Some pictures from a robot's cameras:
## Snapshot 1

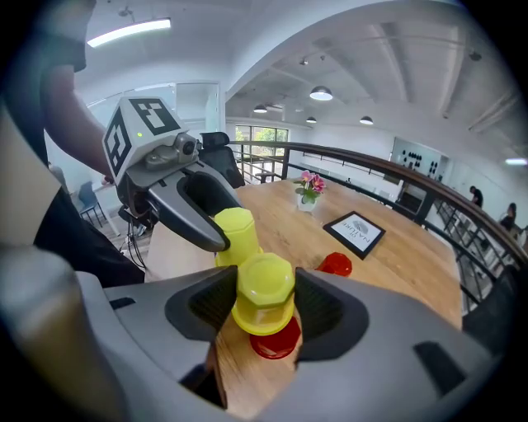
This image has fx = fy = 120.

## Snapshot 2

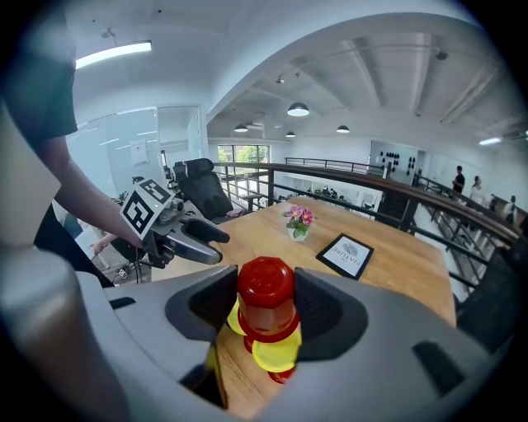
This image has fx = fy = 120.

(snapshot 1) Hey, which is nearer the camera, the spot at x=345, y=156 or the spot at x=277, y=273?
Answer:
spot at x=277, y=273
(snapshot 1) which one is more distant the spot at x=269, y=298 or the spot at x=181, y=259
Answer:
spot at x=181, y=259
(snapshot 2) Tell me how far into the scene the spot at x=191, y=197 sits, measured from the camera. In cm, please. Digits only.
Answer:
104.4
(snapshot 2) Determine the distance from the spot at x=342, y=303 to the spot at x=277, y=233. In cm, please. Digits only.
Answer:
49.3
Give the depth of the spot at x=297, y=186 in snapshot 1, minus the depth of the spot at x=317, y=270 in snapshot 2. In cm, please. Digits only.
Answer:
33.3
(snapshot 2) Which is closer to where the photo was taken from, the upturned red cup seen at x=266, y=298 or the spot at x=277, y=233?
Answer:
upturned red cup seen at x=266, y=298
